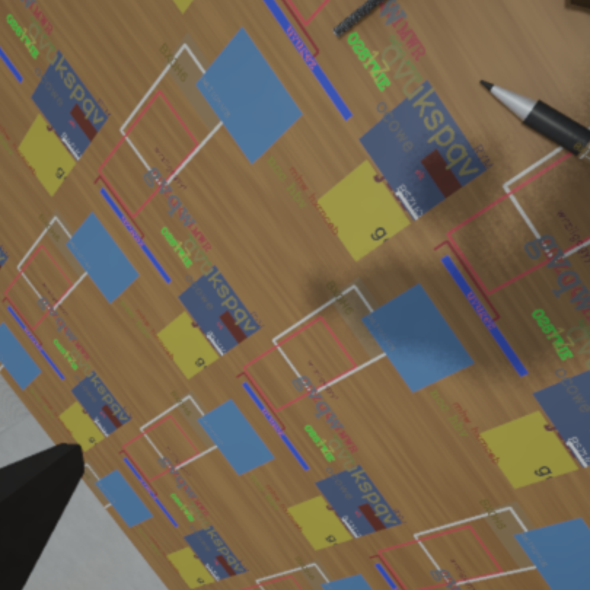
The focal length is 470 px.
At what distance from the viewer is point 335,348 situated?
29.3cm

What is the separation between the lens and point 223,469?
37.0 cm

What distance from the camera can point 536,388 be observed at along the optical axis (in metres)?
0.247

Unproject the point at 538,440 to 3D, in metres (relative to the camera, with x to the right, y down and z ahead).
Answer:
(0.138, 0.083, 0.255)

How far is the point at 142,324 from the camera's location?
358 mm

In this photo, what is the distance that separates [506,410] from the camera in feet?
0.845

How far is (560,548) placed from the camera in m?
0.268

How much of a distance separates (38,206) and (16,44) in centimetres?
10.5

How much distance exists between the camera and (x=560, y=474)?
10.04 inches

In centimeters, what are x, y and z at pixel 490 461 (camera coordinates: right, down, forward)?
(11.7, 10.0, 27.1)

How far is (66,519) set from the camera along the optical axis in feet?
6.827

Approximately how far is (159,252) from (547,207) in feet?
0.784

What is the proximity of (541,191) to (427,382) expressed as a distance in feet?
0.393

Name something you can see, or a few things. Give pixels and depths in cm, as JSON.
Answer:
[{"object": "bolt", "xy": [373, 2], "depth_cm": 22.3}]
